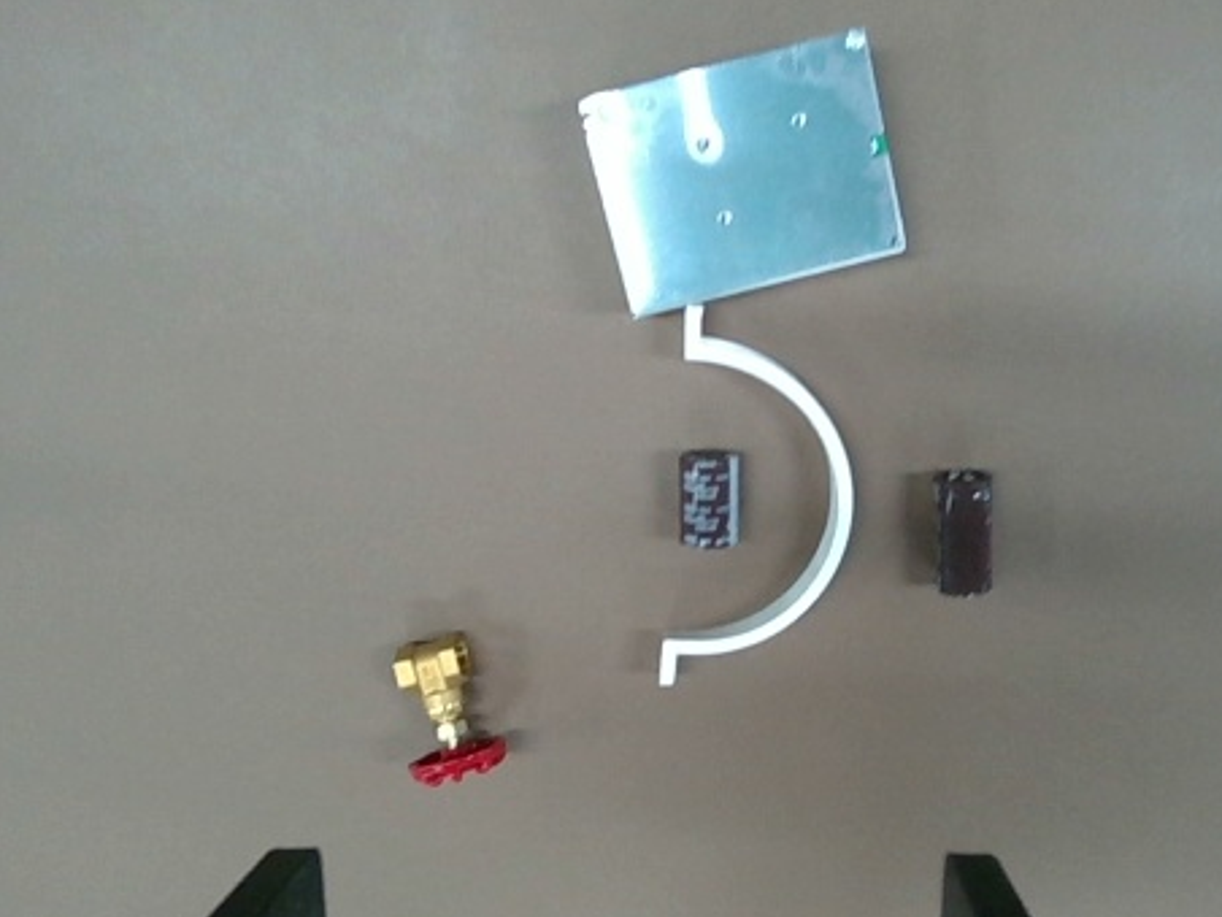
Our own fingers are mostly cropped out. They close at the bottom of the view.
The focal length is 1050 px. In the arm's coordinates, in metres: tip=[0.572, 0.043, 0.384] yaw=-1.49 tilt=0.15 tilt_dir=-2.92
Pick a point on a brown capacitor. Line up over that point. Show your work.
Brown capacitor: at (963, 528)
Spot straight below the gripper: (661, 458)
Offset right in the picture ≈ 0.152 m
Offset up in the picture ≈ -0.034 m
Picture right, in the arm's axes = (cos(yaw), sin(yaw)) = (cos(-1.49), sin(-1.49)) = (0.081, -0.997)
Picture up, in the arm's axes = (-sin(yaw), cos(yaw)) = (0.997, 0.081)
Move = offset right × picture right + offset up × picture up = 0.152 × (0.081, -0.997) + (-0.034) × (0.997, 0.081) = (-0.022, -0.154) m
Goal = tip + move = (0.572, 0.043) + (-0.022, -0.154) = (0.550, -0.111) m
Length of the move = √((-0.022)² + (-0.154)²) = 0.156 m
Lined up before moving (within 0.02 m)? 0.156 ≥ 0.02, so no
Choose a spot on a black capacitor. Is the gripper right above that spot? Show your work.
Black capacitor: at (704, 501)
Spot straight below the gripper: (661, 458)
Offset right in the picture ≈ 0.021 m
Offset up in the picture ≈ -0.017 m
Picture right, in the arm's axes = (cos(yaw), sin(yaw)) = (cos(-1.49), sin(-1.49)) = (0.081, -0.997)
Picture up, in the arm's axes = (-sin(yaw), cos(yaw)) = (0.997, 0.081)
Move = offset right × picture right + offset up × picture up = 0.021 × (0.081, -0.997) + (-0.017) × (0.997, 0.081) = (-0.015, -0.022) m
Goal = tip + move = (0.572, 0.043) + (-0.015, -0.022) = (0.557, 0.021) m
Length of the move = √((-0.015)² + (-0.022)²) = 0.027 m
Lined up (within 0.02 m)? 0.027 ≥ 0.02, so no
